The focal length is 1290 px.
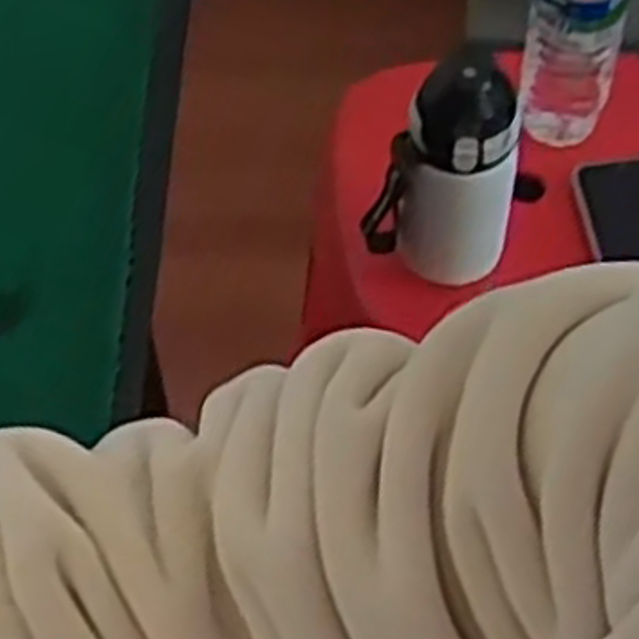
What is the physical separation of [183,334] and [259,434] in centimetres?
88.5

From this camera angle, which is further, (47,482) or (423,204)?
(423,204)

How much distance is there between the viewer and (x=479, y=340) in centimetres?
35.9

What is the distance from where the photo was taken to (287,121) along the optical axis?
1.71 meters

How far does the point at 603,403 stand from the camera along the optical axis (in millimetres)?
308

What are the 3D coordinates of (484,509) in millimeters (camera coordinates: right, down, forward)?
(42, 49, 329)

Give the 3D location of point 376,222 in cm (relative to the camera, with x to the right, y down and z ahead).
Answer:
(3.9, -6.6, 88.8)

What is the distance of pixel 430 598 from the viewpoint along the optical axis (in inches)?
13.62

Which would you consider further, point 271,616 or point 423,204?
point 423,204

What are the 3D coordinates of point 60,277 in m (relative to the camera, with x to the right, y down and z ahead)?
(-0.112, -0.018, 0.555)

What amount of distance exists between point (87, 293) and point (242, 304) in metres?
0.73

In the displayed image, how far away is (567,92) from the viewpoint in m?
0.92

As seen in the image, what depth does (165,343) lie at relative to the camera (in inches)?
50.27

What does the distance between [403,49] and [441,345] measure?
1.39m

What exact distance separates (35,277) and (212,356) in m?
0.74

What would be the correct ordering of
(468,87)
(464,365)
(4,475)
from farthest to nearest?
(468,87) > (4,475) > (464,365)

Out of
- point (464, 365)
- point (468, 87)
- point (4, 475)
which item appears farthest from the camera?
point (468, 87)

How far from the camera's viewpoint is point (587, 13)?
0.86 meters

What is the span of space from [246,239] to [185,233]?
0.07 meters

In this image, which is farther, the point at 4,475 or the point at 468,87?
the point at 468,87

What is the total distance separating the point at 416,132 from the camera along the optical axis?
2.639ft

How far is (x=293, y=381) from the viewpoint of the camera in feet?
1.33
